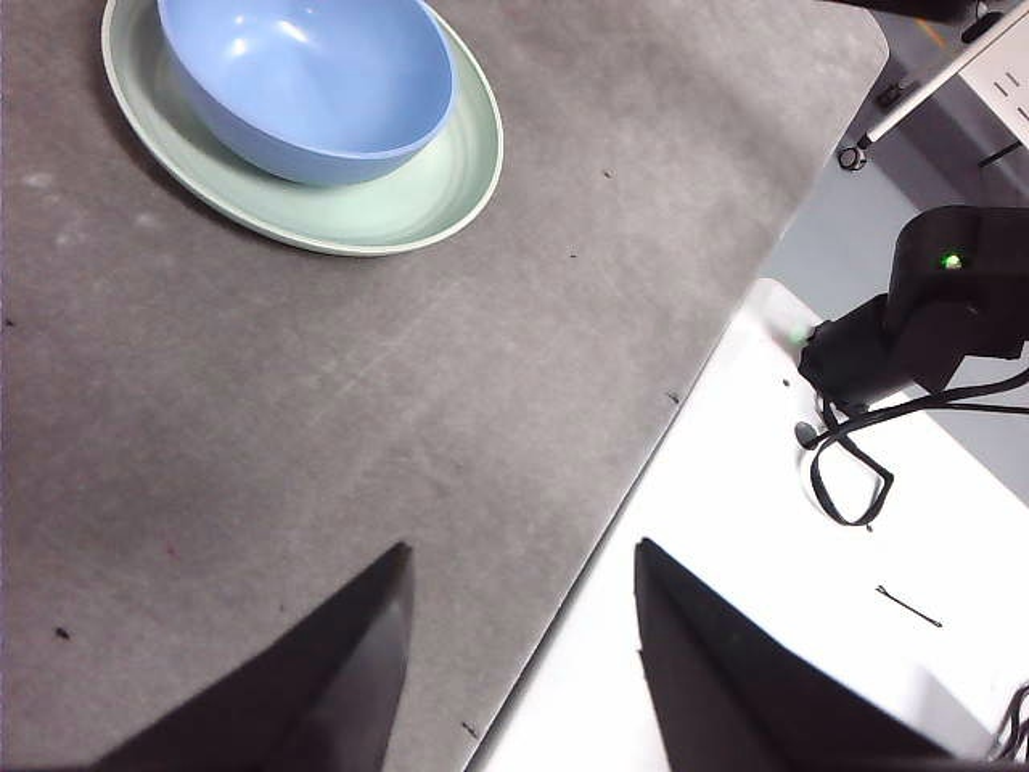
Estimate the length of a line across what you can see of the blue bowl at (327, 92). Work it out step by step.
Actual span ≈ 12.9 cm
Edge pixels: (185, 92), (454, 92)
Apparent span = 454 - 185 = 269 px
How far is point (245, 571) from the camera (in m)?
0.292
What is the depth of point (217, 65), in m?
0.369
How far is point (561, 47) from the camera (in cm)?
52.1
